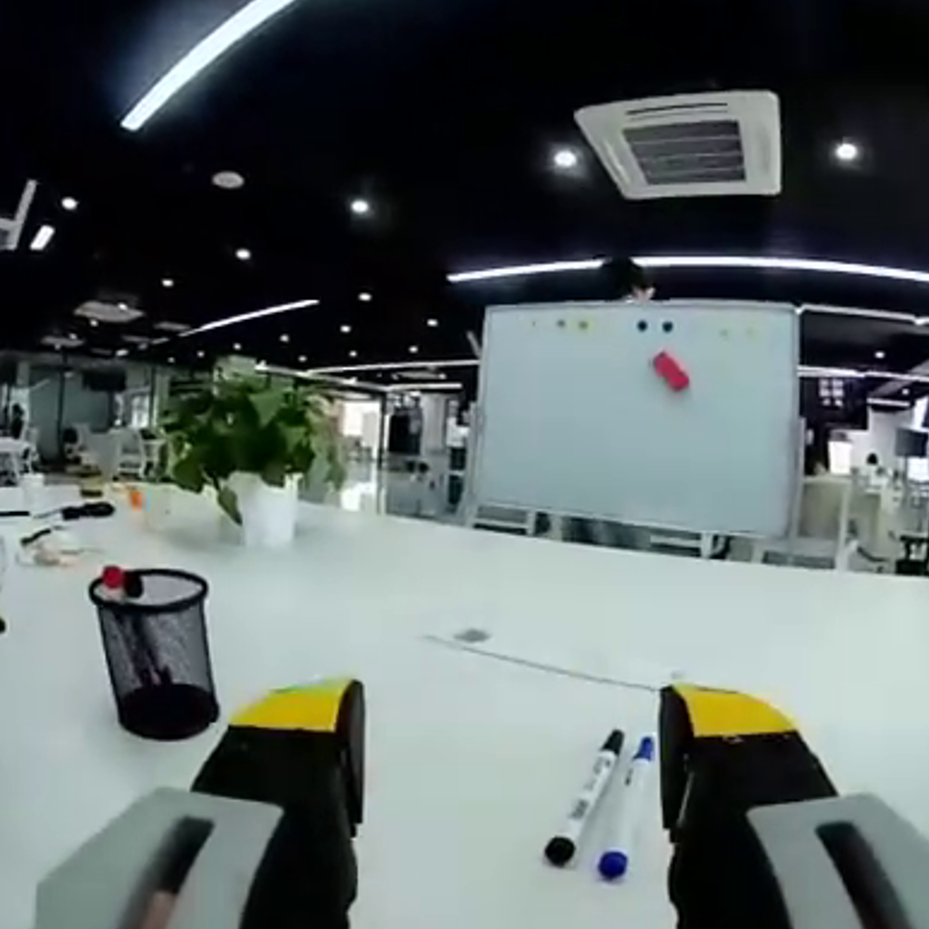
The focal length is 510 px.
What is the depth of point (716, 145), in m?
1.97
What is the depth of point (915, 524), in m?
3.35
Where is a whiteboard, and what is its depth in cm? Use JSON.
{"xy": [584, 428], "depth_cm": 137.7}
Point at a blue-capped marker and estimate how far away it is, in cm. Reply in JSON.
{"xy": [615, 860], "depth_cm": 18.4}
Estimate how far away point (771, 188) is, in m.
2.24
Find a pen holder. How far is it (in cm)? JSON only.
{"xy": [152, 615], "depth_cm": 24.6}
